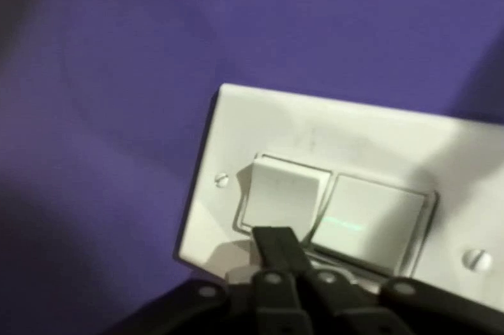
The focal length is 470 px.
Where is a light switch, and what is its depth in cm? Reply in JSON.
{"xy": [471, 186], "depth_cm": 13.4}
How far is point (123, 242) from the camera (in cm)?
23.3
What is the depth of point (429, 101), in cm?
14.6
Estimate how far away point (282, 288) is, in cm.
12.3
